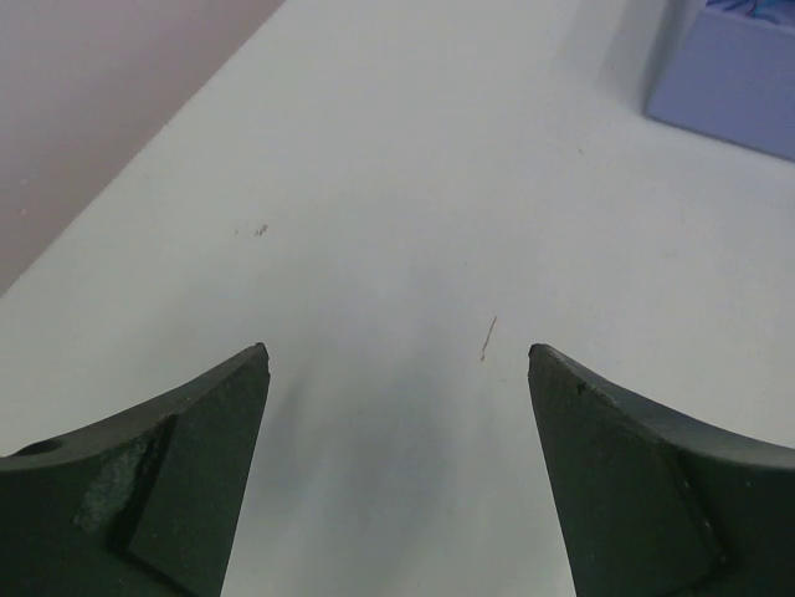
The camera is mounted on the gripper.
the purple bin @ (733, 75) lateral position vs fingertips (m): 0.190 right
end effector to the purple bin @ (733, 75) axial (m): 0.185
